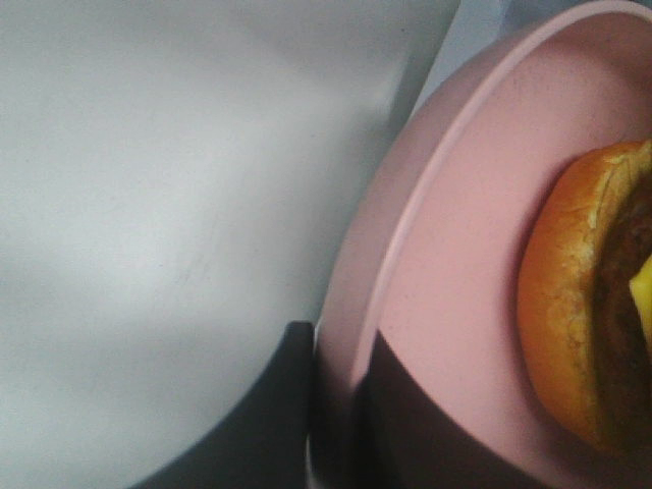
**In terms of depth, which comes first from the camera: the spot at pixel (615, 302) or the spot at pixel (285, 279)?
1. the spot at pixel (615, 302)
2. the spot at pixel (285, 279)**
1

**what is distance of the bun seen at (571, 307) to the camera
1. 21.7 centimeters
2. 13.7 centimeters**
2

**the depth at the spot at pixel (301, 282)?
1. 40.9 centimeters
2. 23.3 centimeters
3. 71.9 centimeters**
2

**Camera-to-spot at pixel (615, 114) range?
1. 15.4 centimeters
2. 27.1 centimeters**
1

**The spot at pixel (628, 191) vs the spot at pixel (592, 22), which is nearer the lens?
1. the spot at pixel (628, 191)
2. the spot at pixel (592, 22)**
2

**How far is the bun seen at (571, 307) away from the spot at pixel (615, 114)?
1. 37.2 centimeters
2. 6.2 centimeters
3. 11.2 centimeters
4. 20.4 centimeters**
2

